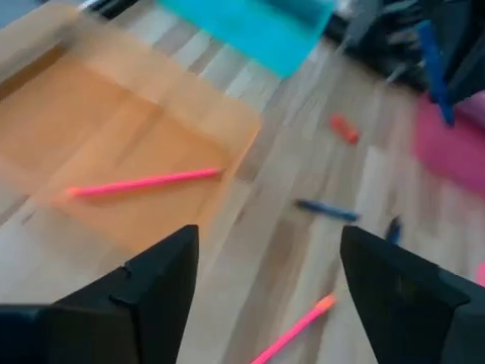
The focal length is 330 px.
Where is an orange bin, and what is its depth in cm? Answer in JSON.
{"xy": [61, 104], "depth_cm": 36.2}
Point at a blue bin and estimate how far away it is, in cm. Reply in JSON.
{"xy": [272, 28], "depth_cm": 46.8}
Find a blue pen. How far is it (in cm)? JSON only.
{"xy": [424, 31], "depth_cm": 20.3}
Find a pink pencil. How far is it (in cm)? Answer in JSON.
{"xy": [326, 302], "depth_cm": 34.3}
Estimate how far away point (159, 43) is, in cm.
46.2
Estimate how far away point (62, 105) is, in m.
0.361
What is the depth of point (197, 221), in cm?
34.8
